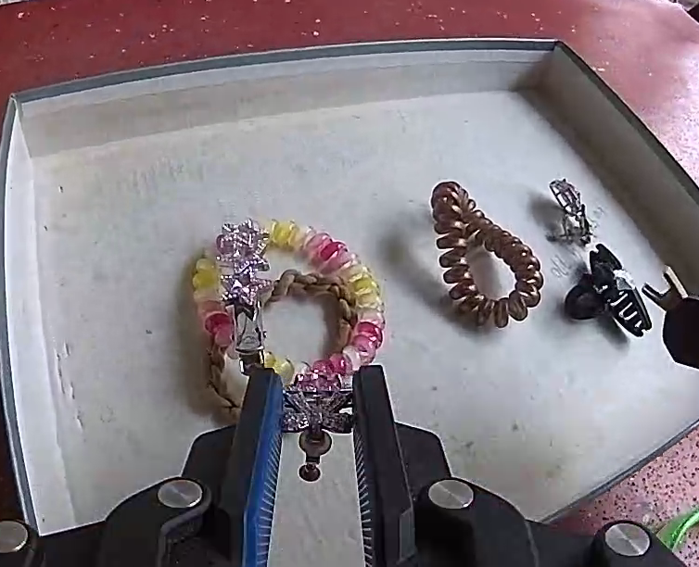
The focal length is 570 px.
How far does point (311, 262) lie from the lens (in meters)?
0.21

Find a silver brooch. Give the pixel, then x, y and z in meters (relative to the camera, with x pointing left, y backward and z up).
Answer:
[570,211], at (-0.100, -0.245, 0.031)

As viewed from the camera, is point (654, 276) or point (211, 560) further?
point (654, 276)

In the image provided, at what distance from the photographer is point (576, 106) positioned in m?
0.30

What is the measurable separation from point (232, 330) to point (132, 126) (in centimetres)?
11.4

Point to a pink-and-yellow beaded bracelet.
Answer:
(285, 299)

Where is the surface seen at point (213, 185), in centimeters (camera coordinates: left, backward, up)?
(5.6, -22.9, 4.0)

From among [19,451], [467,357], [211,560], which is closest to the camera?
[211,560]

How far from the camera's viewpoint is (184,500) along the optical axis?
80 millimetres

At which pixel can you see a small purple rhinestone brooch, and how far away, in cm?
(315, 408), 13.1 cm

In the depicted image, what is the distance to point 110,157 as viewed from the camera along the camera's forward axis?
22.8 cm

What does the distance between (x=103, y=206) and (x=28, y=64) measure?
12.8cm

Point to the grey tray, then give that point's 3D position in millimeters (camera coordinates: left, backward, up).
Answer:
(17, 253), at (114, -173, 9)

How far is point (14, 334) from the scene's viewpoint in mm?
149

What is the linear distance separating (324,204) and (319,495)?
0.387 ft

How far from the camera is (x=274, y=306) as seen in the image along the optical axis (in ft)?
0.66

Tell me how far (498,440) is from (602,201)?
0.15 meters

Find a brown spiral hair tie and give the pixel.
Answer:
(485, 271)

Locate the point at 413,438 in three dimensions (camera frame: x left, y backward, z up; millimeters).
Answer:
(-12, -100, -28)

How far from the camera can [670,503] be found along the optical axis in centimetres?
18.4

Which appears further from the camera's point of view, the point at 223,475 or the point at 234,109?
the point at 234,109

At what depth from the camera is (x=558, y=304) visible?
0.22 m
